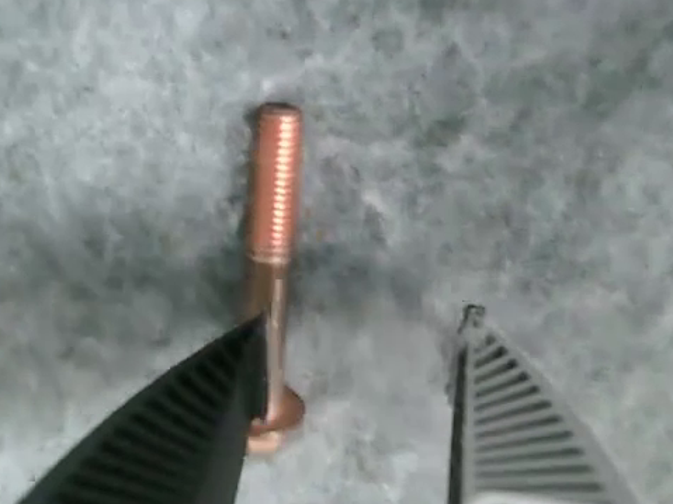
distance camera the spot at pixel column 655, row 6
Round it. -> Maybe 4 in.
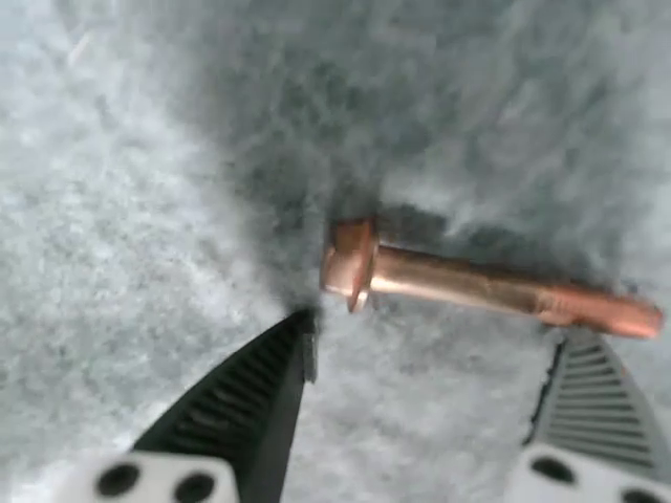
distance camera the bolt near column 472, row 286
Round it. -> Maybe 4 in.
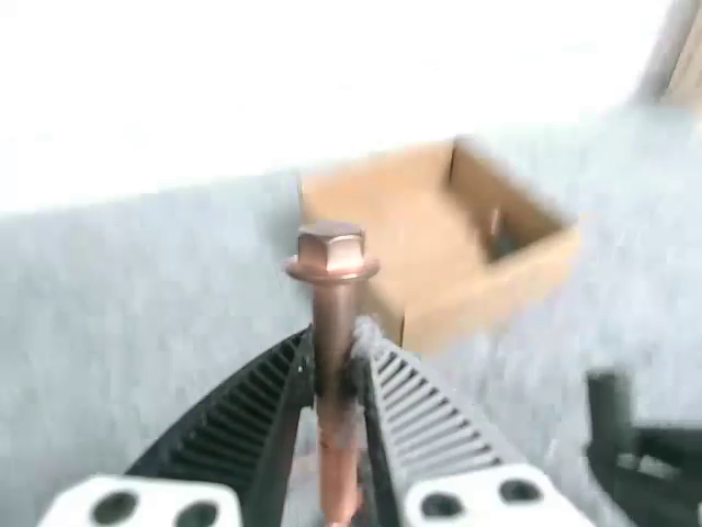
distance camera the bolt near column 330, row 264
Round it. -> Maybe 4 in.
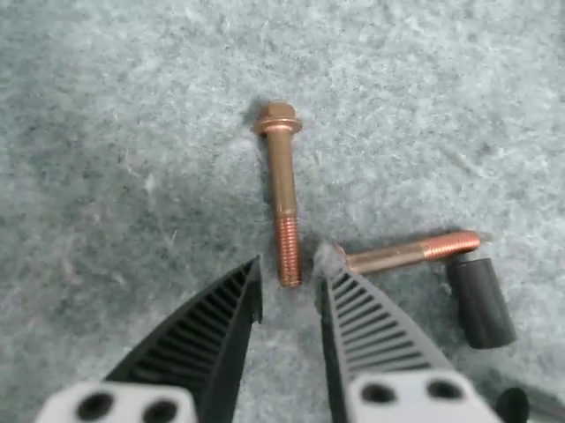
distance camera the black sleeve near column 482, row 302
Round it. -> Maybe 6 in.
